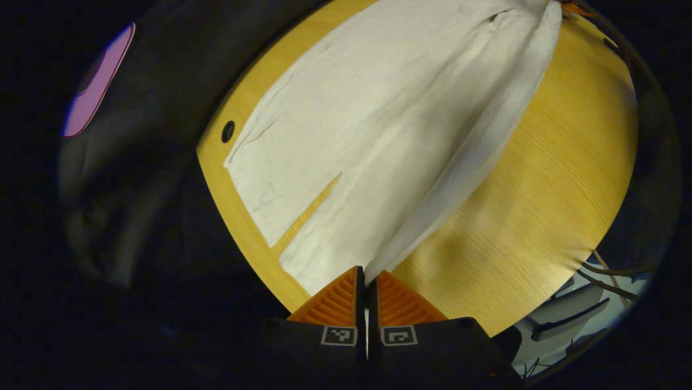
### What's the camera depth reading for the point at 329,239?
~21.0cm.

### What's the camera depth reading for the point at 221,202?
~32.6cm.

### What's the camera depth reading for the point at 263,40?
~26.9cm.

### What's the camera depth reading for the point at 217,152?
~33.2cm.

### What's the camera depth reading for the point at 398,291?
~10.3cm.

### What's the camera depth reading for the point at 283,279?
~25.9cm.

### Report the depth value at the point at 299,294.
~24.7cm.

